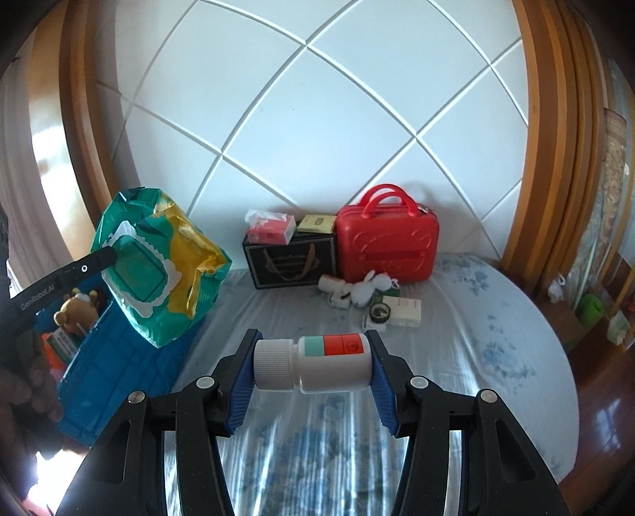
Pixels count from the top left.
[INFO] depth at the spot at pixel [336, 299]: 69.4 centimetres
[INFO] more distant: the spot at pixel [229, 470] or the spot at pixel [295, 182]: the spot at pixel [295, 182]
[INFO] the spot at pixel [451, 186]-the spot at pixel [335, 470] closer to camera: the spot at pixel [335, 470]
